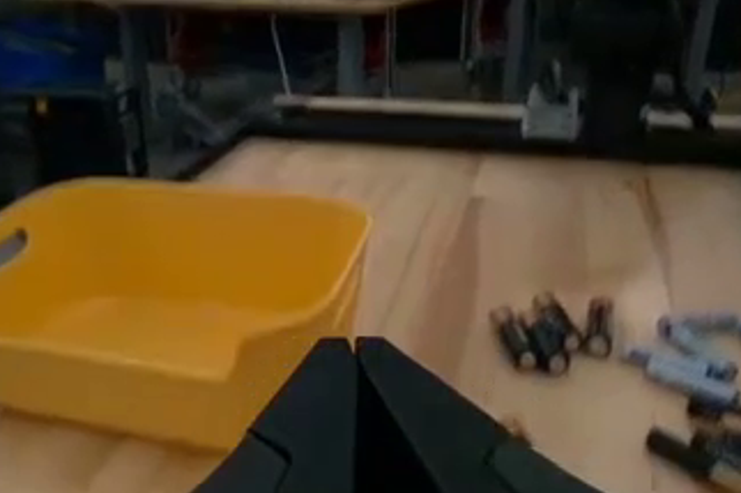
- Sliding the camera sideways to centre the yellow plastic bin at pixel column 153, row 312, which way should it move, right or left?
Options: right | left
- left
- Would the yellow plastic bin at pixel column 153, row 312 sit on the left once the photo is rotated through 180 degrees?
Options: yes | no
- no
